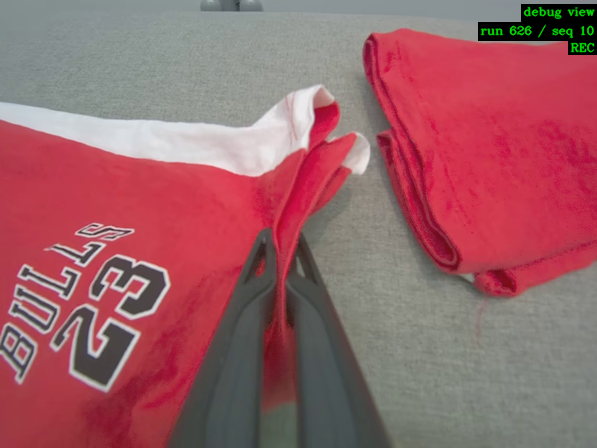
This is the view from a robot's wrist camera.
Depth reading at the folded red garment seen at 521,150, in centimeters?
14.2
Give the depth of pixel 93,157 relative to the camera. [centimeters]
15.7
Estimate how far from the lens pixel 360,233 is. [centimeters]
15.0
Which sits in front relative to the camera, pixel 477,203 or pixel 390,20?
pixel 477,203
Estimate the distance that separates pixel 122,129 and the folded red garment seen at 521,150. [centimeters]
20.4
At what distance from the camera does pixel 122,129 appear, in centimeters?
16.5
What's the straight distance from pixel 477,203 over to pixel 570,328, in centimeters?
6.9
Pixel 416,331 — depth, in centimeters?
13.1
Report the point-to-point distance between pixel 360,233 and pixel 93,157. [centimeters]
14.6
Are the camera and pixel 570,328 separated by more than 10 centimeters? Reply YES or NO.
YES
